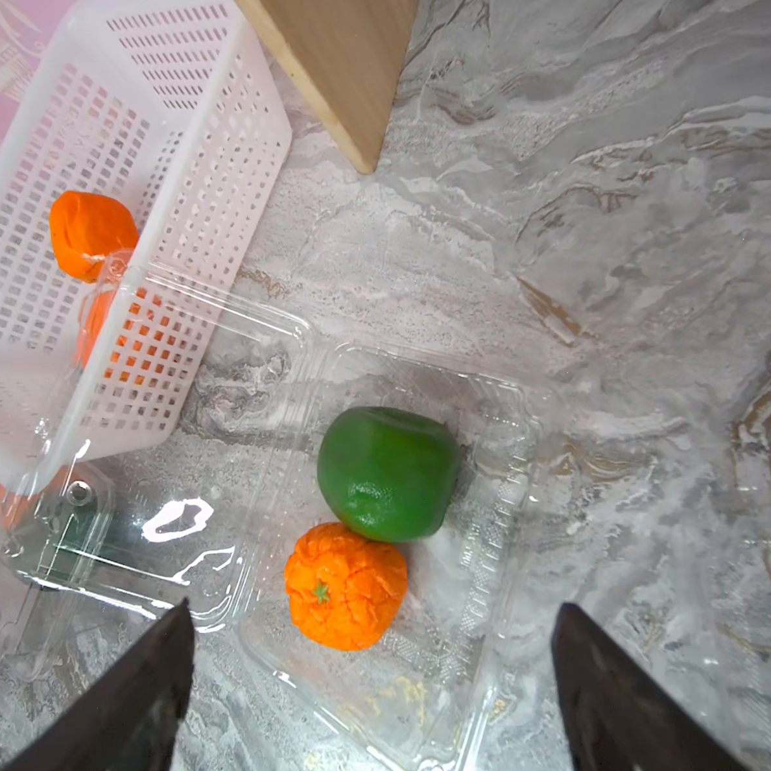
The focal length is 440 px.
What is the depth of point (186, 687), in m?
0.096
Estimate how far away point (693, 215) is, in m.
0.231
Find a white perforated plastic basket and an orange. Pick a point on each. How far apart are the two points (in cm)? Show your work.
White perforated plastic basket: pixel (152, 120), depth ≈ 46.0 cm
Orange: pixel (346, 574), depth ≈ 21.5 cm
Offset across the image ≈ 40.7 cm
Depth offset = 46.0 − 21.5 = 24.5 cm
Total distance = √(offset across the image² + depth offset²) = √(40.7² + 24.5²) = 47.5 cm
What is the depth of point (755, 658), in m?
0.184
